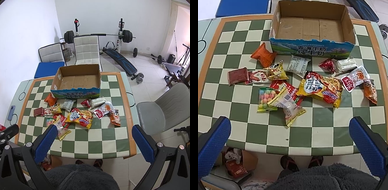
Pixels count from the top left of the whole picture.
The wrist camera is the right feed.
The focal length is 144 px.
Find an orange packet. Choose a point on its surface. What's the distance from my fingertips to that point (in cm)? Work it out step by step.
Where the fingertips would meet: pixel (288, 113), depth ~ 13.1 cm
Orange packet: pixel (264, 54), depth ~ 61.4 cm
Ahead = object depth - fingertip depth = 61.4 - 13.1 = 48.3 cm
Right of the fingertips ~ -10.6 cm
Down from the fingertips ~ -13.0 cm
Straight-line distance = sqrt(ahead**2 + right**2 + down**2) = sqrt(48.3**2 + (-10.6)**2 + (-13.0)**2) = 51.1 cm
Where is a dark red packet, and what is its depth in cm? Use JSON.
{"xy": [237, 75], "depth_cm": 60.6}
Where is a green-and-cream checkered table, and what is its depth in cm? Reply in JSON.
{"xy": [255, 134], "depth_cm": 50.9}
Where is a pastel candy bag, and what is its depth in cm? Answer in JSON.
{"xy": [266, 100], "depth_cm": 53.9}
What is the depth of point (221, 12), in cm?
100.7
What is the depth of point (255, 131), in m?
0.514
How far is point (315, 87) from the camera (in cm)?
54.2
